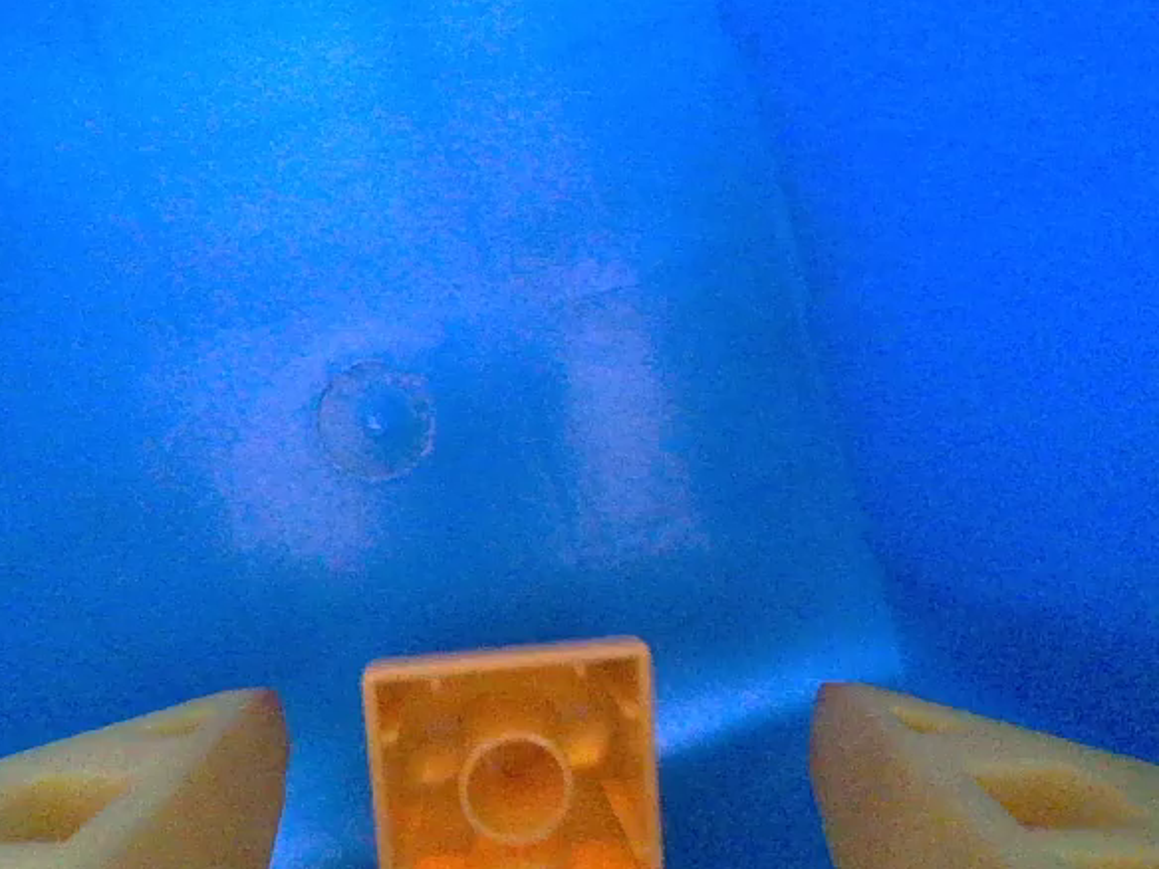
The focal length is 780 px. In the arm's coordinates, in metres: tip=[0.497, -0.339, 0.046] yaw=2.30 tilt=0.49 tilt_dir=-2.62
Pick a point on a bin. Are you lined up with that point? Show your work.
Bin: at (485, 199)
Spot straight below the gripper: (544, 729)
Error right in the image ≈ -0.007 m
Error up in the image ≈ 0.068 m
Image right, in the arm's axes = (cos(yaw), sin(yaw)) = (cos(2.30), sin(2.30)) = (-0.666, 0.746)
Image up, in the arm's axes = (-sin(yaw), cos(yaw)) = (-0.746, -0.666)
Move = error right × image right + error up × image up = -0.007 × (-0.666, 0.746) + 0.068 × (-0.746, -0.666) = (-0.046, -0.051) m
New position = tip + move = (0.497, -0.339) + (-0.046, -0.051) = (0.451, -0.390) m
Distance to move = √((-0.046)² + (-0.051)²) = 0.069 m
Lined up (within 0.02 m)? 0.069 ≥ 0.02, so no
